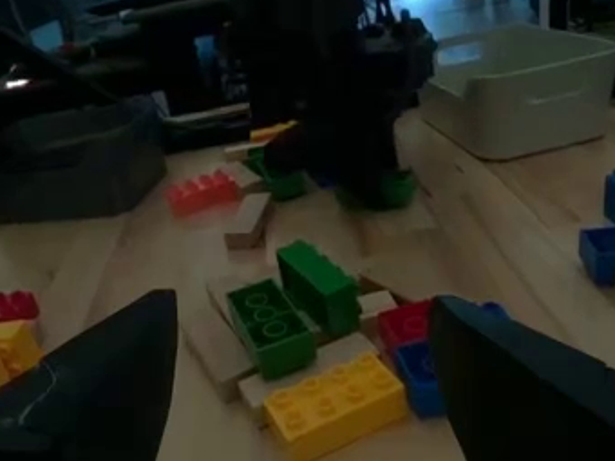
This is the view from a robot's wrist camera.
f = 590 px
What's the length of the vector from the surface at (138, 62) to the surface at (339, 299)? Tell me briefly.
It's about 87.0 cm.
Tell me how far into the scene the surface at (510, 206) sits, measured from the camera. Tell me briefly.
Estimated at 47.6 cm.
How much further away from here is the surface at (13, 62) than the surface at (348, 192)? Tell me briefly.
About 13.9 cm further away.
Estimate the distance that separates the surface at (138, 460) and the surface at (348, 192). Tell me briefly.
I'd say 47.0 cm.
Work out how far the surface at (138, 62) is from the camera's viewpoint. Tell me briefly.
I'd estimate 105.6 cm.
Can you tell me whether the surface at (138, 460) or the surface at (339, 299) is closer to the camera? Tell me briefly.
It looks like the surface at (138, 460) is nearer.
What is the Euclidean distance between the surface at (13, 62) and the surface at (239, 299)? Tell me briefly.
Around 52.5 cm, point to point.
